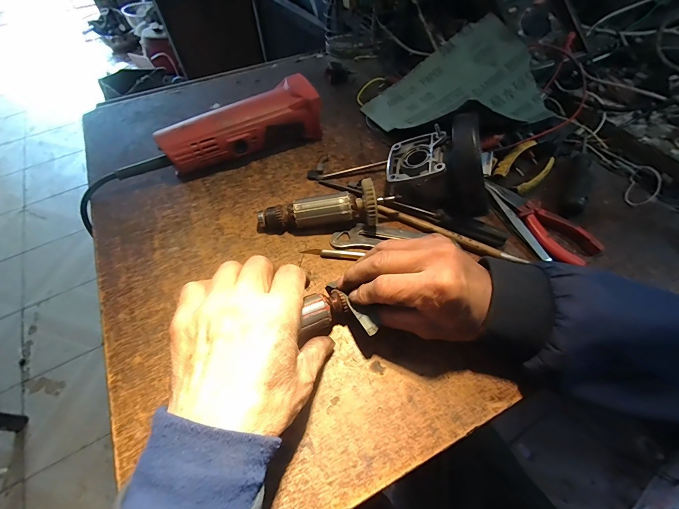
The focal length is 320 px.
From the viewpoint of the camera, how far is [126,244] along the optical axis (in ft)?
1.116

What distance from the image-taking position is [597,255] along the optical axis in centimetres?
34.5

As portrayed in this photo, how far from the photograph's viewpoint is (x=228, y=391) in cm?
17.9

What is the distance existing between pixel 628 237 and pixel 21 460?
58.24 inches

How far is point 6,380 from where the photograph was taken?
1.018 m

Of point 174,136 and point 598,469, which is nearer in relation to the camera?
point 174,136

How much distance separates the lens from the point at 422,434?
0.250 meters

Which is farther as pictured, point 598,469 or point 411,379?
point 598,469

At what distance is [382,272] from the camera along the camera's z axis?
254 mm

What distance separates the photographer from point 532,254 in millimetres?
341

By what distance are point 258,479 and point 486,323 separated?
0.186 metres

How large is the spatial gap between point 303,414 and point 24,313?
144.1 cm

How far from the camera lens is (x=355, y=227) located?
1.166ft

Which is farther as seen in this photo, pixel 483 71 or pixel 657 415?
pixel 483 71

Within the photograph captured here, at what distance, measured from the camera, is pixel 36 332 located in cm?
111.2

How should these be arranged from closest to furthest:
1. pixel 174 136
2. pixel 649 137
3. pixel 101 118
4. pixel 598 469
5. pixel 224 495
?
pixel 224 495 < pixel 174 136 < pixel 649 137 < pixel 101 118 < pixel 598 469

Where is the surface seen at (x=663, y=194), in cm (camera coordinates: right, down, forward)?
(40.4, -7.4, 39.6)

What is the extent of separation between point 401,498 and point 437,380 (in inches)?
13.93

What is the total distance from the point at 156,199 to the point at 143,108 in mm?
201

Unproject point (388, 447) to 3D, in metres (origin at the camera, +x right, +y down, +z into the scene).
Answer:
(0.038, 0.148, 0.244)

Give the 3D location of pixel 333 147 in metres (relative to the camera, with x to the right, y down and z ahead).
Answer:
(-0.008, -0.148, 0.436)

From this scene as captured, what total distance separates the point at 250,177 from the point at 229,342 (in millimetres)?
264

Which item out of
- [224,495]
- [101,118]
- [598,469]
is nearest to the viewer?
[224,495]
